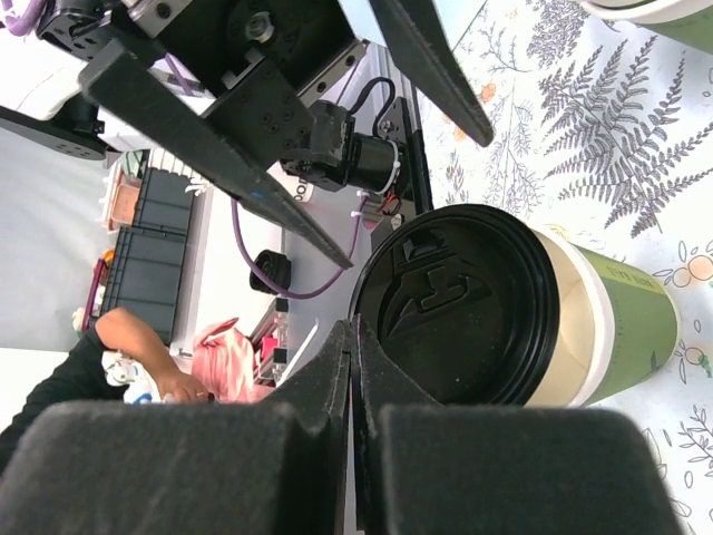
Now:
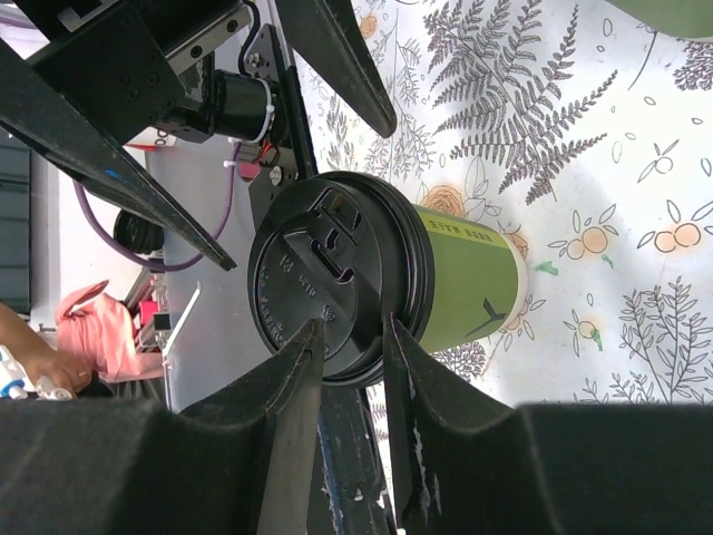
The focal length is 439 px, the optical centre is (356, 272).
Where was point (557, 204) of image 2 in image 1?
[662, 236]
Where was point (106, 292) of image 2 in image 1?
[236, 327]
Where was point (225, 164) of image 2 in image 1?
[352, 214]
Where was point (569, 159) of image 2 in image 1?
[675, 194]
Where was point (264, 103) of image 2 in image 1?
[392, 159]
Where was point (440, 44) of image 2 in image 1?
[552, 102]
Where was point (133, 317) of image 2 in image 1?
[255, 351]
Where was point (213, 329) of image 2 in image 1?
hidden
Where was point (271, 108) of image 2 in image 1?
[397, 164]
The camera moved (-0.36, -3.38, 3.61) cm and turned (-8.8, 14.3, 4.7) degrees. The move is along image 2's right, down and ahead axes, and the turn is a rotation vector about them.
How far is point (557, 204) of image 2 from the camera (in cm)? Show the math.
Match in image 1: (662, 236)
Lens distortion: small
Corrected for the turn = (662, 236) rotated by (8.8, -14.3, -4.7) degrees = (520, 157)
Disparity in y = 157 − 204 = -47 px
Pixels from centre = 157 − 272 = -115 px
Depth = (focal length × move down − pixels from centre × move ahead) / disparity = (439 × (-3.38) − (-115) × 3.61) / (-47) = (-1483.82 − (-415.15)) / (-47) = -1068.67 / (-47) = 22.7 cm
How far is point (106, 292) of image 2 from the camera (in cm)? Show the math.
Match in image 1: (236, 327)
Lens distortion: small
Corrected for the turn = (236, 327) rotated by (8.8, -14.3, -4.7) degrees = (111, 277)
Disparity in y = 277 − 292 = -15 px
Pixels from centre = 277 − 272 = 5 px
Depth = (focal length × move down − pixels from centre × move ahead) / disparity = (439 × (-3.38) − 5 × 3.61) / (-15) = (-1483.82 − 18.05) / (-15) = -1501.87 / (-15) = 100.1 cm
